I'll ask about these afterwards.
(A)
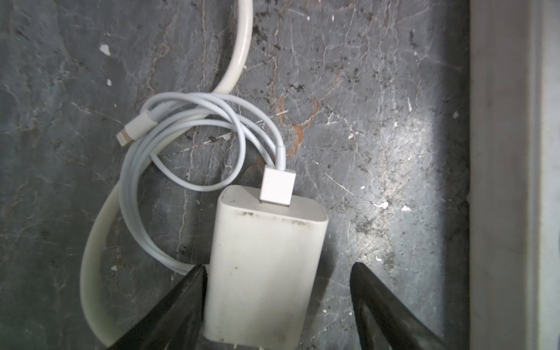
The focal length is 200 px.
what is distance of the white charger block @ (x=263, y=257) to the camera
around 7.9 centimetres
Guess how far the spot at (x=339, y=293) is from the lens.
around 11.1 centimetres
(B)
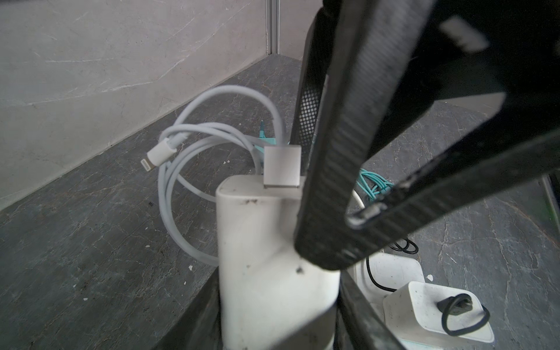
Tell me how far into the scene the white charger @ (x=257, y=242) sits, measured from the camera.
around 6.6 centimetres
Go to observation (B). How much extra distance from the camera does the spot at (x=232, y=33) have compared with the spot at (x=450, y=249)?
around 29.4 centimetres
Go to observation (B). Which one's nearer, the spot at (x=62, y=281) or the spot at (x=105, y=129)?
the spot at (x=62, y=281)
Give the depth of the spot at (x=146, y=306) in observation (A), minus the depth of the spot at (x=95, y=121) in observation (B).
-26.1 centimetres
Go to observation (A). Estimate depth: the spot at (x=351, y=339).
around 11.2 centimetres
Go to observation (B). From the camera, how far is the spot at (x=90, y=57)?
around 33.4 centimetres
